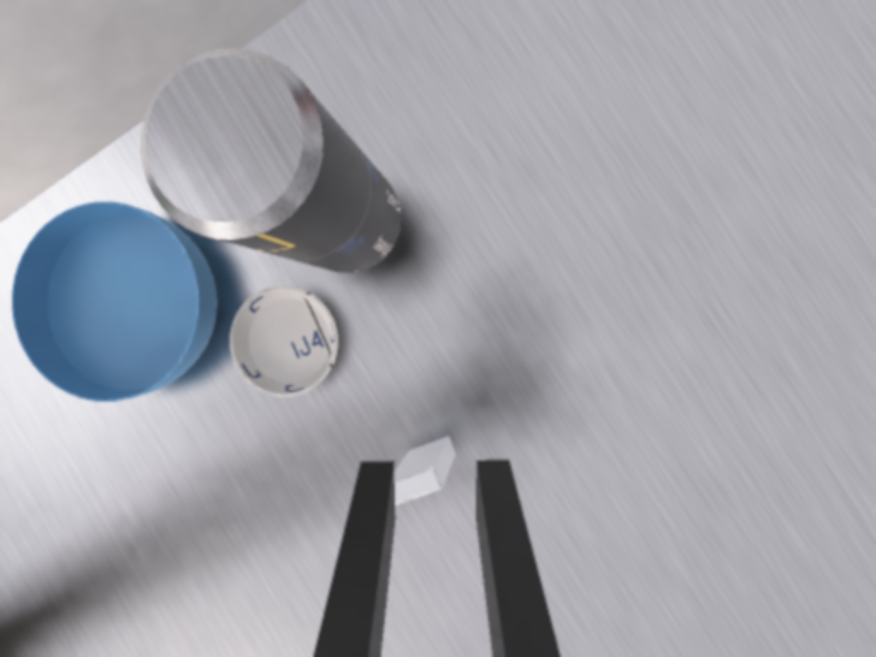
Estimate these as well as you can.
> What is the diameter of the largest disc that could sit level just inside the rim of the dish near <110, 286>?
9.2 cm
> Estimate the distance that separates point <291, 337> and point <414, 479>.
10.6 cm
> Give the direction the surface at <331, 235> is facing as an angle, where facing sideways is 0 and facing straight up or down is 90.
0 deg
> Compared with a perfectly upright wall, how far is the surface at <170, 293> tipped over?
90 deg
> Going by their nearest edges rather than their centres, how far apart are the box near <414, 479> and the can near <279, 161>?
8.9 cm
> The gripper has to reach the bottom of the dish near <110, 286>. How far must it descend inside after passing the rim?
2.0 cm
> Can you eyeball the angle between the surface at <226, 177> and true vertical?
90 deg
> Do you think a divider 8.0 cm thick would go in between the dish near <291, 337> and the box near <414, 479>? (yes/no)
No
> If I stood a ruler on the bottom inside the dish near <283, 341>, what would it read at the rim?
0.8 cm
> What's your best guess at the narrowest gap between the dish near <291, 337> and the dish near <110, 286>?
1.0 cm
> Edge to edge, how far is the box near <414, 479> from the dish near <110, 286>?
11.1 cm
